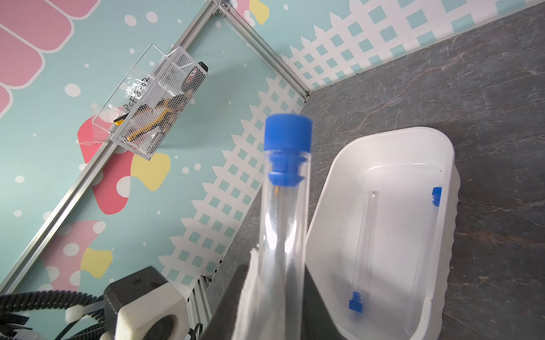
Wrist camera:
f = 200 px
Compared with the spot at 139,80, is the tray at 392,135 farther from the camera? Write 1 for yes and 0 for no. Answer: 0
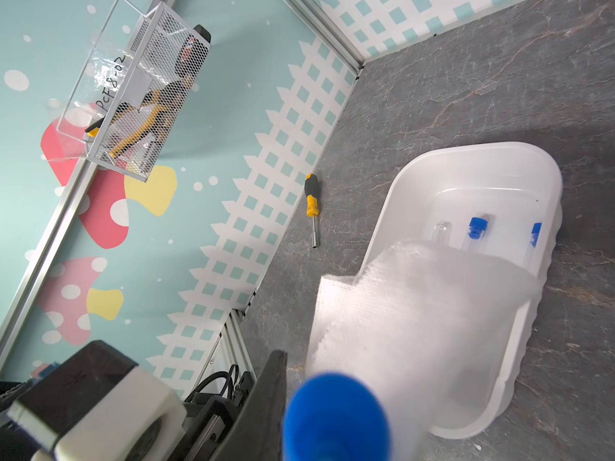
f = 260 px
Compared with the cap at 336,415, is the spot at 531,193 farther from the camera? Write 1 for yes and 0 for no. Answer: 1
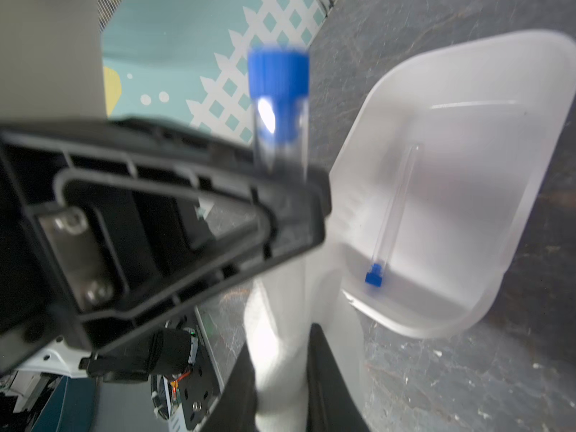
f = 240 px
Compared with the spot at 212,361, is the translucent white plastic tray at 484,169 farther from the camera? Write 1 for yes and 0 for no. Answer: 0
